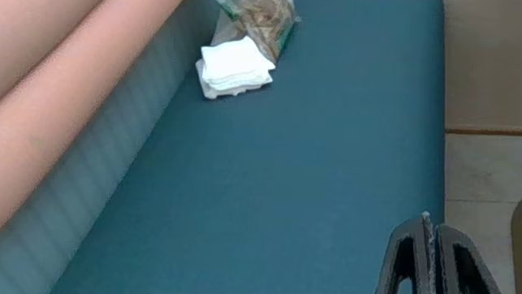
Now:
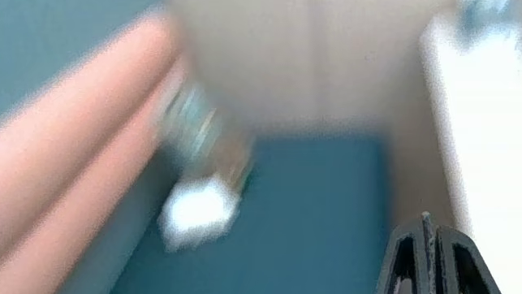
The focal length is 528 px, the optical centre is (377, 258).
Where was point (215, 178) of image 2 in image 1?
[255, 23]
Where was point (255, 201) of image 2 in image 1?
[300, 51]
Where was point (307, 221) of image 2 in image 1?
[356, 75]
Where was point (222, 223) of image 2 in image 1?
[264, 72]
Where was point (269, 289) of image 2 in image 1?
[312, 146]
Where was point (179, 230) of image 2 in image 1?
[218, 76]
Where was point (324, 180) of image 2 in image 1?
[376, 32]
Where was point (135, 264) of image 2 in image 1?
[169, 115]
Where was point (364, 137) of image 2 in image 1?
out of view
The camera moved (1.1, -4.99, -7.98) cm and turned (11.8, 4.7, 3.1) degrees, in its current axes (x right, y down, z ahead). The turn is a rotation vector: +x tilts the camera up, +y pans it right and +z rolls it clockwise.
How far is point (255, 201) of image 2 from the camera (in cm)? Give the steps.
Same point in image 1: (300, 51)
Lens distortion: small
With the camera's turn undone = (300, 51) rotated by (-11.8, -4.7, -3.1) degrees = (253, 172)
Shift in y = 172 - 201 = -29 px
Pixels from centre = 172 - 258 = -86 px
Depth = (focal length * move down - pixels from centre * move ahead) / shift = (528 * (-4.99) - (-86) * (-7.98)) / (-29) = (-2634.72 - 686.28) / (-29) = -3321 / (-29) = 114.5 cm
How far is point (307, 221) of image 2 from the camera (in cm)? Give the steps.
Same point in image 1: (356, 75)
Lens distortion: small
With the camera's turn undone = (356, 75) rotated by (-11.8, -4.7, -3.1) degrees = (308, 192)
Shift in y = 192 - 221 = -29 px
Pixels from centre = 192 - 258 = -66 px
Depth = (focal length * move down - pixels from centre * move ahead) / shift = (528 * (-4.99) - (-66) * (-7.98)) / (-29) = (-2634.72 - 526.68) / (-29) = -3161.4 / (-29) = 109.0 cm
